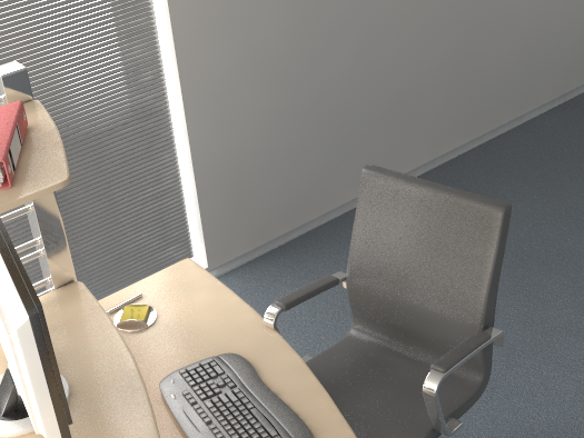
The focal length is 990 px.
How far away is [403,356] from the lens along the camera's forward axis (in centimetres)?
310

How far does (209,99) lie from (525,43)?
203cm

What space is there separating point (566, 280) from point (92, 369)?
2.35 meters

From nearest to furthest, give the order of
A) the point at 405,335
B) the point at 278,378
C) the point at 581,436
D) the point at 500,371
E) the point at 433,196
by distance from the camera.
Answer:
the point at 278,378 → the point at 433,196 → the point at 405,335 → the point at 581,436 → the point at 500,371

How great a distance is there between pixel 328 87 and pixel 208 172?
0.71 metres

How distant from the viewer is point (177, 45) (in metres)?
3.86

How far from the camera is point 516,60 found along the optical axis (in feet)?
17.2

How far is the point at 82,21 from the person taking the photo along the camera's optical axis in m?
3.64

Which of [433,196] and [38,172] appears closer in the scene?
[38,172]

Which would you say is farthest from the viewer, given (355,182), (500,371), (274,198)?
(355,182)

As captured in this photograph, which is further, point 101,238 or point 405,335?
point 101,238

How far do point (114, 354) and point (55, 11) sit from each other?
151cm

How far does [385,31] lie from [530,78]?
3.96ft

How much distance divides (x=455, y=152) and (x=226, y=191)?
1459mm

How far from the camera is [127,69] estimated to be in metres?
3.83

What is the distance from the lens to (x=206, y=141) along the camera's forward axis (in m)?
4.13

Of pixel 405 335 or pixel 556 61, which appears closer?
pixel 405 335

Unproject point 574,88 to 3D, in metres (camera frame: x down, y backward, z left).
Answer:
(-0.76, -5.69, -1.63)

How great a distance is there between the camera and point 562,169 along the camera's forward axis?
4.98 metres

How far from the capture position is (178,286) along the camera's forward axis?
311 centimetres

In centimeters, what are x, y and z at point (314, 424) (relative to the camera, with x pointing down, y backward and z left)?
(53, -254, -6)

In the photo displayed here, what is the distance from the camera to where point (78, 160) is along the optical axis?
385 centimetres

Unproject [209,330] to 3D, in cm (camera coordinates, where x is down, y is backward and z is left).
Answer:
(33, -290, 24)
